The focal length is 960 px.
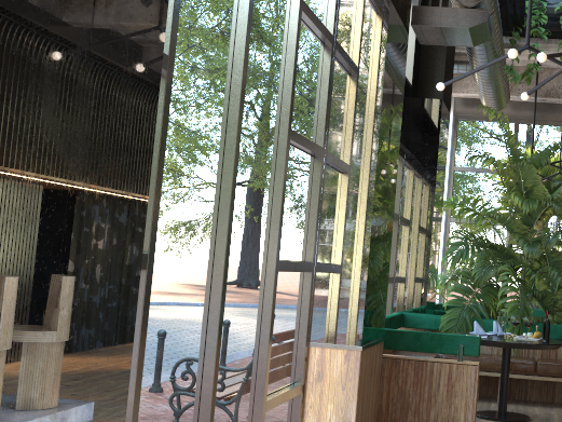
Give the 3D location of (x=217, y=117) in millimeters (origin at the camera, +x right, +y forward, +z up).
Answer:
(-306, 4866, 465)

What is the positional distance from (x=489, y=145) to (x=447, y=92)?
383 cm

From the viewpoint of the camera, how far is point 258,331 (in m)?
5.85

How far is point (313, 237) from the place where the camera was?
6841mm

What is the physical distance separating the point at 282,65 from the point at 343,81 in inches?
43.9

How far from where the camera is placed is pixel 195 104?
457 cm

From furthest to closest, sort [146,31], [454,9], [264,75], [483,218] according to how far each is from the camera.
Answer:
[483,218] → [454,9] → [264,75] → [146,31]

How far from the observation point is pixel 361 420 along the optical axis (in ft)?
23.0

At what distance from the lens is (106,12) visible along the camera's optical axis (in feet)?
8.68

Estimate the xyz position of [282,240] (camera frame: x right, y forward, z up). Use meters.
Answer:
(0.01, 6.21, -0.18)

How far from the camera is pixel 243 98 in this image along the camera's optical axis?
5.04 meters

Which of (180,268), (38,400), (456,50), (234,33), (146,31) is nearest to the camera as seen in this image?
(38,400)

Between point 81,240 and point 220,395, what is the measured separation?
9.17 feet

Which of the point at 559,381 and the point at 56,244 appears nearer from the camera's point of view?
the point at 56,244

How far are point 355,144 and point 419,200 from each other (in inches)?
157

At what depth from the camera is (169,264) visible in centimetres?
442

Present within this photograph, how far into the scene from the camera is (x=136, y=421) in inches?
159

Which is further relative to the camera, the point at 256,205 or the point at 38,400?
the point at 256,205

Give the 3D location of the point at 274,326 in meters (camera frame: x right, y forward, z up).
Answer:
(-0.03, 6.19, -0.73)

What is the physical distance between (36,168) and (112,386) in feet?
2.58

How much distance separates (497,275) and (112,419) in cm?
799

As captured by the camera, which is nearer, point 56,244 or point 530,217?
point 56,244

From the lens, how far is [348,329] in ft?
22.3
